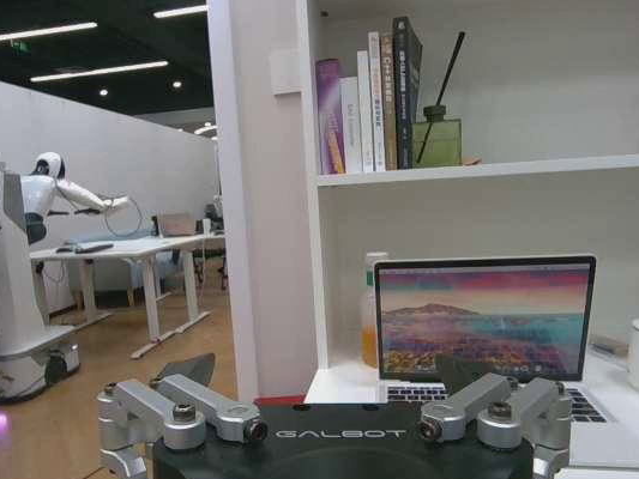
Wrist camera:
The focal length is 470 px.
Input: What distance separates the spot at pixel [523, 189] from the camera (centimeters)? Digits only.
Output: 99.3
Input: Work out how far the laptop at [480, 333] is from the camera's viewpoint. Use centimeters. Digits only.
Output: 70.2
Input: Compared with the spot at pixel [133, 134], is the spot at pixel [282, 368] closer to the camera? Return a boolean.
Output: True
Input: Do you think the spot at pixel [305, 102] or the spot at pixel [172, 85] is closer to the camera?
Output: spot at pixel [305, 102]
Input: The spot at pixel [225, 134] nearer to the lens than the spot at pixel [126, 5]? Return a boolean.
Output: True
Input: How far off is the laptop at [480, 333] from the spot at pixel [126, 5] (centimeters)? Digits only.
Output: 615.8
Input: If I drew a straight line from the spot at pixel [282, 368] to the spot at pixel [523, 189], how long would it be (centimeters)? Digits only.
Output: 67.3
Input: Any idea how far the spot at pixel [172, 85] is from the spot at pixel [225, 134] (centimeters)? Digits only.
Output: 597.0
